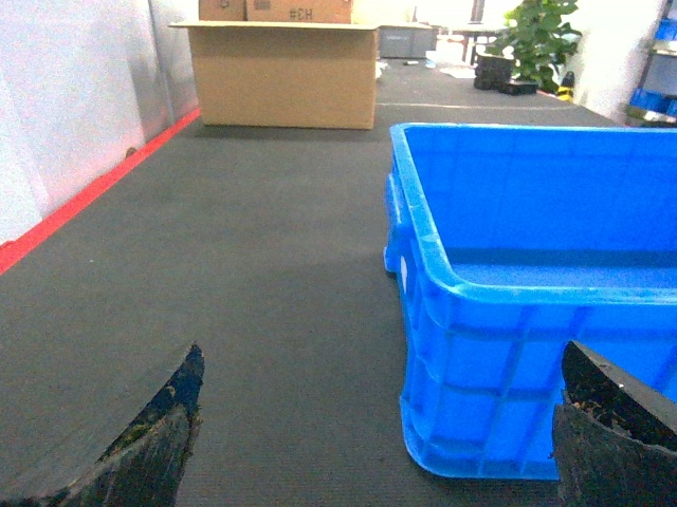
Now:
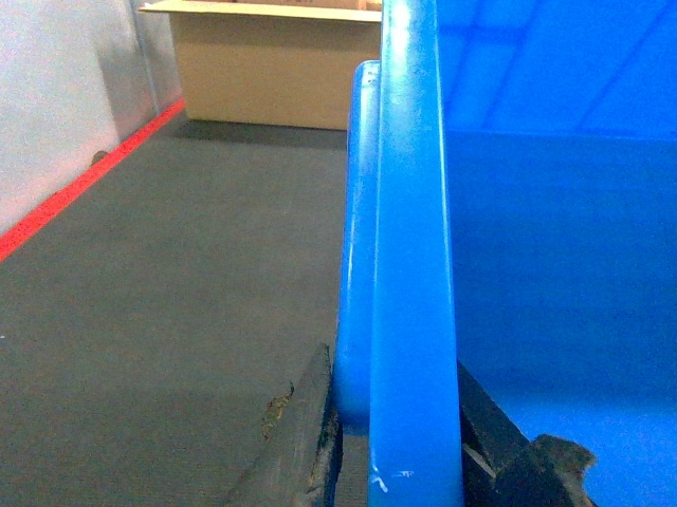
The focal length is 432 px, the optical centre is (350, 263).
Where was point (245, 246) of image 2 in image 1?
[275, 203]
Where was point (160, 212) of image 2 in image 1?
[197, 185]
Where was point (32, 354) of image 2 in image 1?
[121, 268]
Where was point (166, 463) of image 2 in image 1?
[249, 319]
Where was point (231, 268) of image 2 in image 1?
[267, 216]
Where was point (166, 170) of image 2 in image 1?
[194, 158]
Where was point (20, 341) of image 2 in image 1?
[108, 261]
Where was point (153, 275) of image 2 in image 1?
[204, 221]
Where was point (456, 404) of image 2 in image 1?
on the gripper
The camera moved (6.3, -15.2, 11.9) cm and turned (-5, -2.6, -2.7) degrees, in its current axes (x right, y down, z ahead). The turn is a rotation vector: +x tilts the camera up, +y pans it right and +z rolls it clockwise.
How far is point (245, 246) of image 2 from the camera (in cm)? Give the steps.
Same point in image 1: (275, 203)
Lens distortion: small
With the camera's turn undone = (275, 203) rotated by (5, 2.6, 2.7) degrees = (298, 161)
Parallax in y = 161 − 246 = -85 px
Pixels from centre = 161 − 263 = -102 px
Depth = (focal length × move down − pixels from centre × move ahead) ÷ parallax = (432 × (-15.2) − (-102) × 11.9) ÷ (-85) = (-6566.4 − (-1213.8)) ÷ (-85) = -5352.6 ÷ (-85) = 63.0 cm
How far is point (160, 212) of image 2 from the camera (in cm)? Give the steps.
Same point in image 1: (197, 185)
Lens distortion: small
With the camera's turn undone = (197, 185) rotated by (5, 2.6, 2.7) degrees = (221, 140)
Parallax in y = 140 − 212 = -72 px
Pixels from centre = 140 − 263 = -123 px
Depth = (focal length × move down − pixels from centre × move ahead) ÷ parallax = (432 × (-15.2) − (-123) × 11.9) ÷ (-72) = (-6566.4 − (-1463.7)) ÷ (-72) = -5102.7 ÷ (-72) = 70.9 cm
